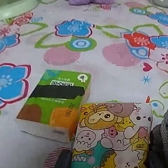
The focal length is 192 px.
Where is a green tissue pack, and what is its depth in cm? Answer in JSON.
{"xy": [55, 106], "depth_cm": 16.3}
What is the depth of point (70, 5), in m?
0.43
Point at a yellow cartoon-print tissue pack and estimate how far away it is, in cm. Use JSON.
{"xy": [107, 136], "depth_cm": 11.7}
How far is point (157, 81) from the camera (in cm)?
23.7
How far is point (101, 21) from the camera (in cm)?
36.4
